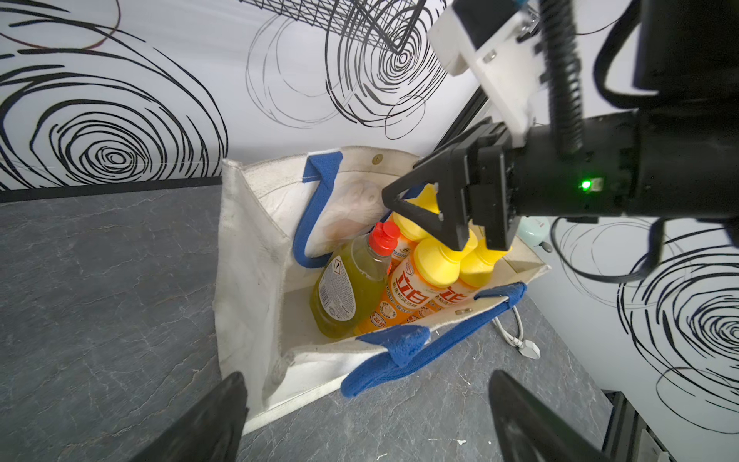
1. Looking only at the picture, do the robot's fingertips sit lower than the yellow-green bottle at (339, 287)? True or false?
True.
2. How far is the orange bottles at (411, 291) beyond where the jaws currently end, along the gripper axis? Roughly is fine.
Looking down the gripper's axis, the fingertips are behind the orange bottles at (411, 291) by 0.17 metres.
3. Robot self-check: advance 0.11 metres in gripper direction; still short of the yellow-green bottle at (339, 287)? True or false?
True
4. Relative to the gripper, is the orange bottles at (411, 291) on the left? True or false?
False
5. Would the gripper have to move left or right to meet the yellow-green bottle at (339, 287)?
In the photo, the yellow-green bottle at (339, 287) is found to the left of the gripper.
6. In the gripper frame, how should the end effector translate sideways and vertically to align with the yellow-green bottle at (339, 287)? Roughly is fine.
The in-plane displacement from the gripper axis to the yellow-green bottle at (339, 287) amounts to 0.03 metres left and 0.11 metres down.
